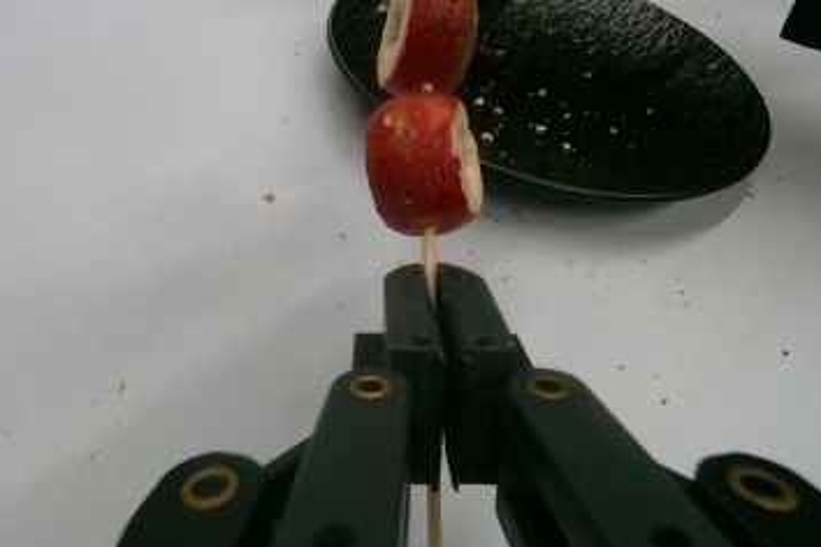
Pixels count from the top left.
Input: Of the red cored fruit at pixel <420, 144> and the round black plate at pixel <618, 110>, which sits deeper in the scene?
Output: The round black plate.
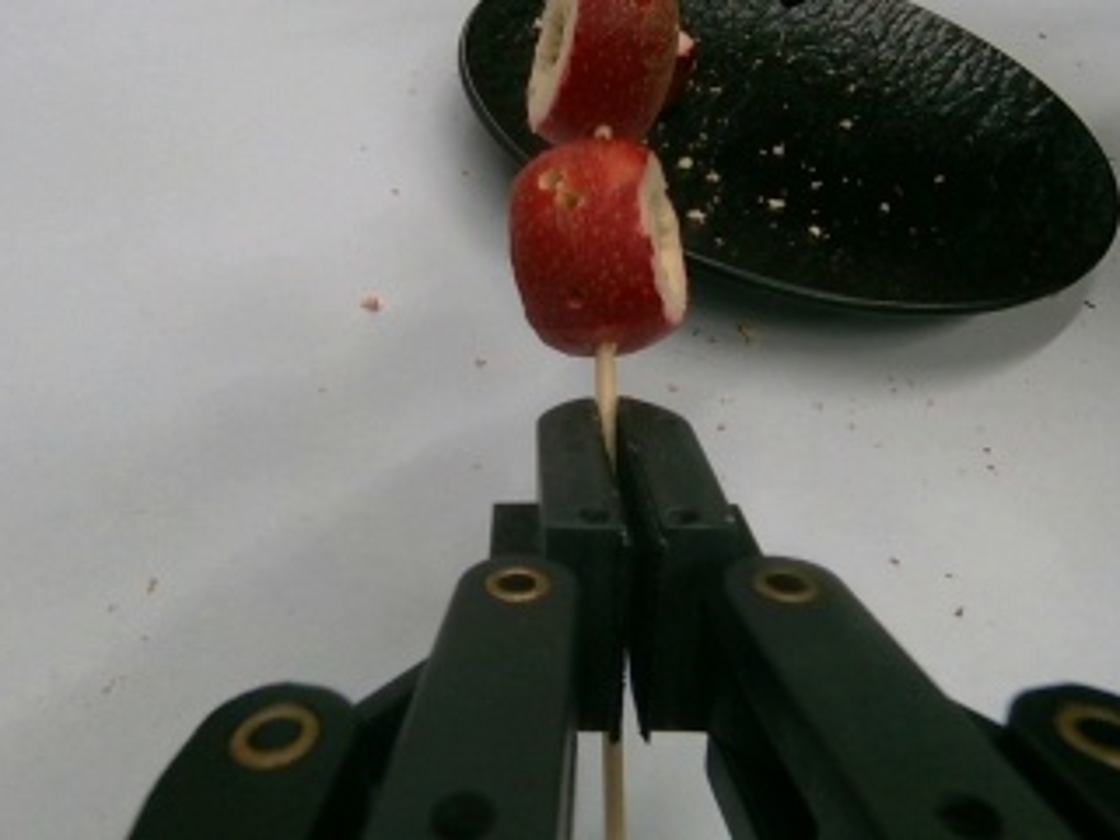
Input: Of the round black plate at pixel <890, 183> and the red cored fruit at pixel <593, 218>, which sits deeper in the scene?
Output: The round black plate.
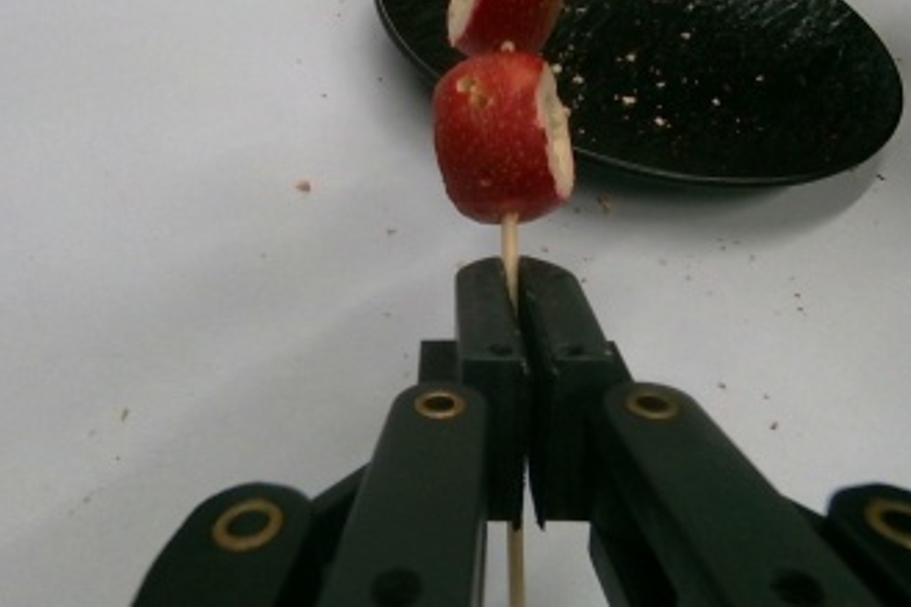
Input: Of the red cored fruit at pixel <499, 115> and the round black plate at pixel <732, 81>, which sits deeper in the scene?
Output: The round black plate.
